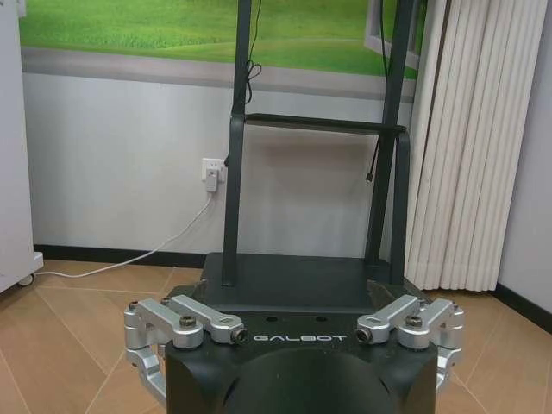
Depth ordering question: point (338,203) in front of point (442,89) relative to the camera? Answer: no
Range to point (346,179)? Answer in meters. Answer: approximately 1.306 metres
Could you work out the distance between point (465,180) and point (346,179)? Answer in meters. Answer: approximately 0.412 metres
